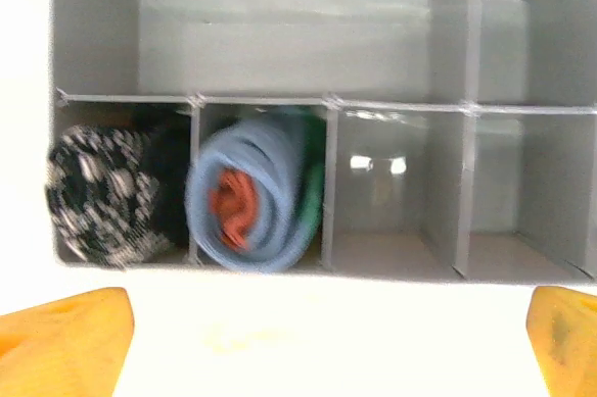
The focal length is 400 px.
So is the black sock located at (103, 198) closer to the fingertips, or the grey organizer located at (287, 41)?
=> The black sock
how far to the blue-teal sock located at (257, 203) from the fingertips
(in inches) A rough figure will do.
=> Roughly 3 inches
